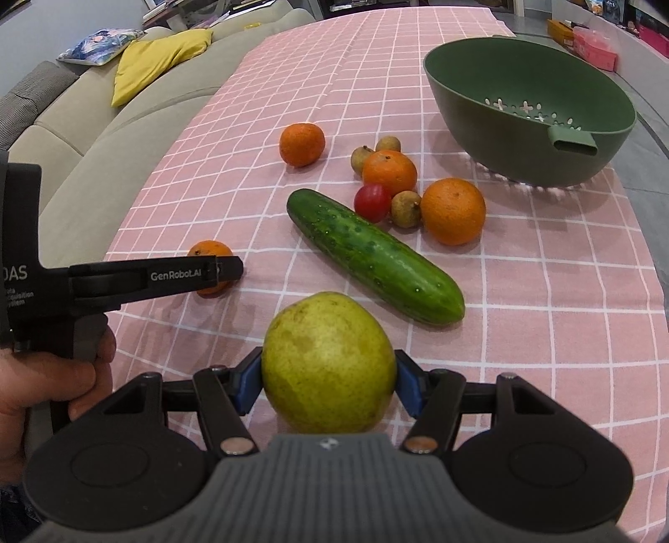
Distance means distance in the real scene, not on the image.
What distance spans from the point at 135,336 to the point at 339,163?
0.860 ft

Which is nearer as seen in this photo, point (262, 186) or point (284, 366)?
point (284, 366)

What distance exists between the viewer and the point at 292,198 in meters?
0.24

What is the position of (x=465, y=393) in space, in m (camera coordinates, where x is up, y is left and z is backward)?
(-0.034, -0.040, -0.085)

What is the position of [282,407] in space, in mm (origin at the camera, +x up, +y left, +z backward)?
(-49, 19, -115)

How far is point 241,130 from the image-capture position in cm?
39.9

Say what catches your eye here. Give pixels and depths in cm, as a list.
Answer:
- yellow-green pear [329, 361]: 11.0 cm
- cucumber [372, 253]: 18.5 cm
- green colander bowl [531, 109]: 26.5 cm
- red tomato [372, 201]: 21.6 cm

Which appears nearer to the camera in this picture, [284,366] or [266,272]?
[284,366]

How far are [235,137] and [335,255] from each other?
0.30 m

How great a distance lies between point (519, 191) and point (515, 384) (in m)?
0.20

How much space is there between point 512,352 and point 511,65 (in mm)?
305

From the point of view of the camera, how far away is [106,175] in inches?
20.29

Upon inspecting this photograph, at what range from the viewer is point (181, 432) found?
0.20 meters

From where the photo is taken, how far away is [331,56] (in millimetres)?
474

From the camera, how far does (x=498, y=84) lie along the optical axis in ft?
0.87

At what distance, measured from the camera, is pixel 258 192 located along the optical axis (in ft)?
1.00

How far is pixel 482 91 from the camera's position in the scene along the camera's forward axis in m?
0.27
